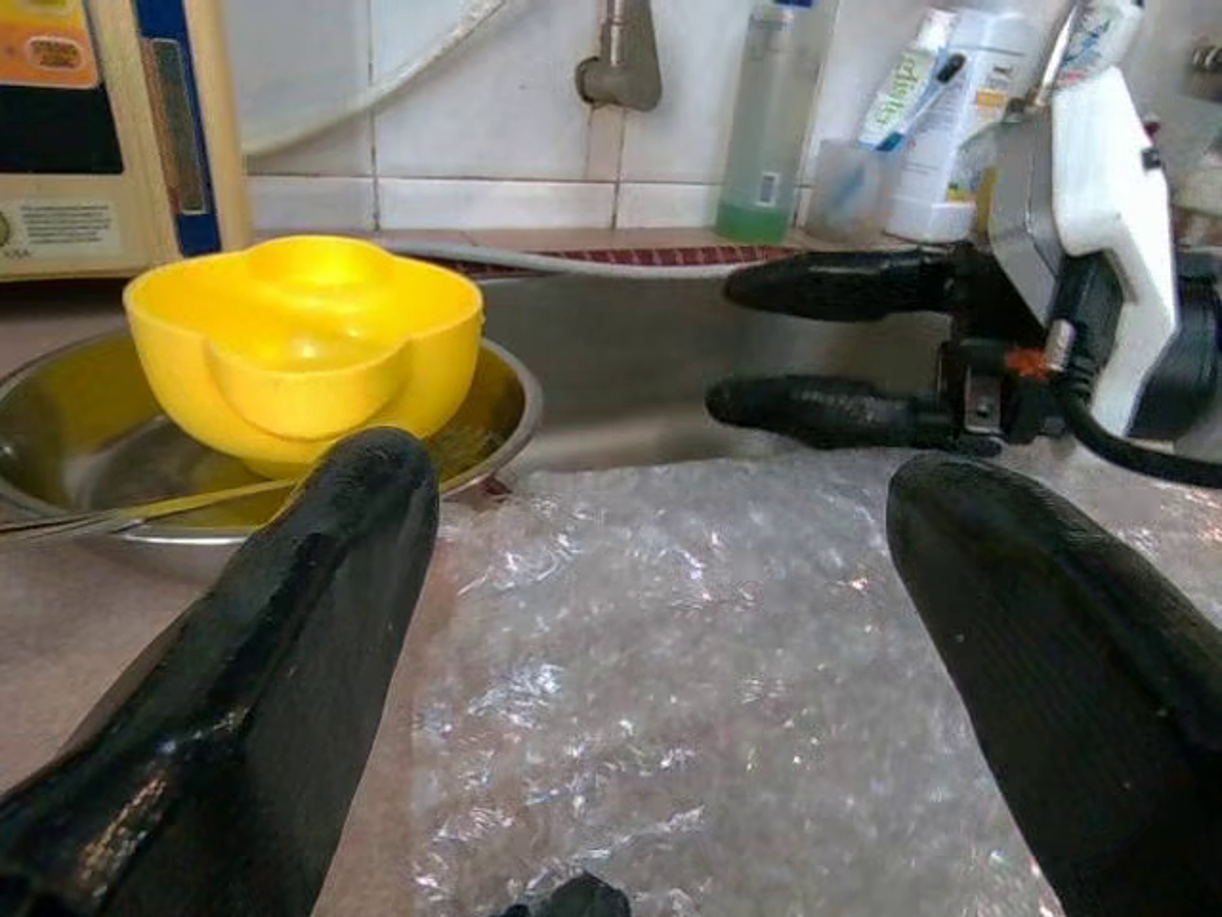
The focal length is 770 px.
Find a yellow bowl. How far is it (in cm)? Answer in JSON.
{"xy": [287, 344], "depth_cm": 29.4}
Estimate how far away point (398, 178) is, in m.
0.54
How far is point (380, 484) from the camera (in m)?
0.09
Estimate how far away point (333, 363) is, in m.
0.30
